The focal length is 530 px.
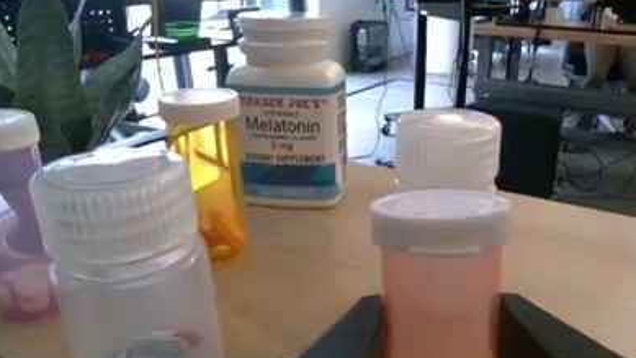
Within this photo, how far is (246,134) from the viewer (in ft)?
0.80

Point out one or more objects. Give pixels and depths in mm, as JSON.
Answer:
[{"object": "pink translucent white-capped medicine bottle", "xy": [440, 347], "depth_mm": 91}]

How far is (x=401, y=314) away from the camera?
9.3 cm

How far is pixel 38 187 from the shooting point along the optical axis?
121 millimetres

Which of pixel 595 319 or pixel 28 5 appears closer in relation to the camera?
pixel 595 319

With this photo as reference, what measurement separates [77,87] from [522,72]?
313.4cm

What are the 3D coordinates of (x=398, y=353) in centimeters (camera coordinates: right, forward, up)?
(1.5, 9.5, -3.2)

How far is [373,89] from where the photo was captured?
200.85 inches

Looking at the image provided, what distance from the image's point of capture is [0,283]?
0.18m

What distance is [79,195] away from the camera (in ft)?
0.39

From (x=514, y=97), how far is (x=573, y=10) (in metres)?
0.57

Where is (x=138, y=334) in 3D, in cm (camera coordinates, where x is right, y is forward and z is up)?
(-4.2, 13.1, -3.7)

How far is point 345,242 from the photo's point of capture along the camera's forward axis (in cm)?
21.5

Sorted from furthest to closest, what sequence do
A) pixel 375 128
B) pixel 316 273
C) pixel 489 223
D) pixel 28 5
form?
pixel 375 128 → pixel 28 5 → pixel 316 273 → pixel 489 223

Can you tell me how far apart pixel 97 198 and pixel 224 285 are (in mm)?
80

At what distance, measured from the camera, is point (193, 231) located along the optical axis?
0.449 feet
